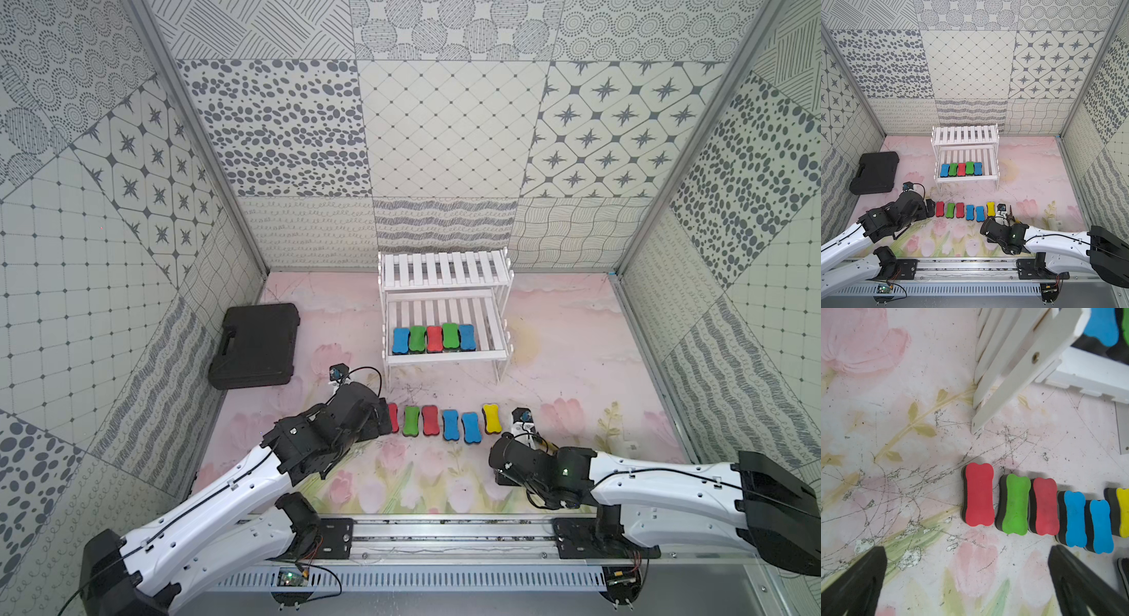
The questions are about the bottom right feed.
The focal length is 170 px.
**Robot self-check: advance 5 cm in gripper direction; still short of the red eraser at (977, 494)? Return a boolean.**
True

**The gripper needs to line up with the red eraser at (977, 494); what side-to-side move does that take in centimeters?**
Probably 1.2 cm right.

